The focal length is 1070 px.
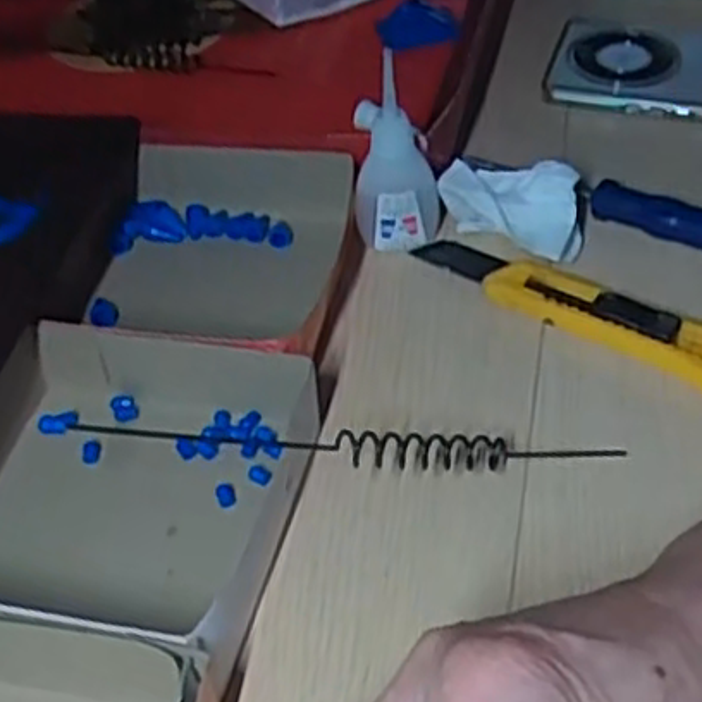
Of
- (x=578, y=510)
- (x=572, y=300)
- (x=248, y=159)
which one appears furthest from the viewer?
(x=248, y=159)

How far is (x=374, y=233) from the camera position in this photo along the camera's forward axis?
46.2 cm

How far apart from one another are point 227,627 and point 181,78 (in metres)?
0.346

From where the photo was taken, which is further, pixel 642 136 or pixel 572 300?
pixel 642 136

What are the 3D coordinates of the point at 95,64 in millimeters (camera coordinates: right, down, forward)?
(-142, -159, 597)

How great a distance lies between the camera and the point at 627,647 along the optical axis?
246mm

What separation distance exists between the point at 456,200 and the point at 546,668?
0.823ft

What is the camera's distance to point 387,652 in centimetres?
33.4

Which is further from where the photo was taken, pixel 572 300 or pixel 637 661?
pixel 572 300

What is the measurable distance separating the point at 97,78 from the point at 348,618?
36.5 cm

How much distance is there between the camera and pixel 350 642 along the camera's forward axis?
0.337 m

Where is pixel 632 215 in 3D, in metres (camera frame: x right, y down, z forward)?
(0.122, -0.059, 0.458)

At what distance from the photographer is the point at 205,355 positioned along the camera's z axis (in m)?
0.389

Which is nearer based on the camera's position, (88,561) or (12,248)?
(88,561)

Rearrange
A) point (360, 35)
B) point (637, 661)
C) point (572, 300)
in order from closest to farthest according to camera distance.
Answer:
1. point (637, 661)
2. point (572, 300)
3. point (360, 35)

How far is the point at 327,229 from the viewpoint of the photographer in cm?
47.2

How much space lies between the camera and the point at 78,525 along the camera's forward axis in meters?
0.376

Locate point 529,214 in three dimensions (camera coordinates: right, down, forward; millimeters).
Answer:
(74, -57, 438)

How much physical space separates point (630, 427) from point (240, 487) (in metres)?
0.141

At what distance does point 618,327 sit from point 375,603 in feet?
0.465

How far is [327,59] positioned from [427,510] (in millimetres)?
296

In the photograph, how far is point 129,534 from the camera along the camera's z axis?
0.373m

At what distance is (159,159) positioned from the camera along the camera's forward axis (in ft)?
1.581
